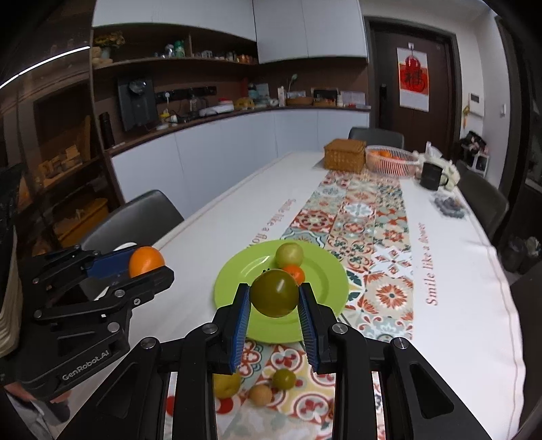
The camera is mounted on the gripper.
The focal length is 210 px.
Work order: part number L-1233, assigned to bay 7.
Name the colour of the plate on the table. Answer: The plate is bright green.
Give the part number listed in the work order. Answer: The part number is L-1233.
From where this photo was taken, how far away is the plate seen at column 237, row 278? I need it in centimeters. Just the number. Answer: 36.3
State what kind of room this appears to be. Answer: It appears to be a kitchen with a dining area.
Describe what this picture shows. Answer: Black robot grippers hold round fruits over a long dining table with a green plate and more fruit, in a room with kitchen cabinets and dark chairs.
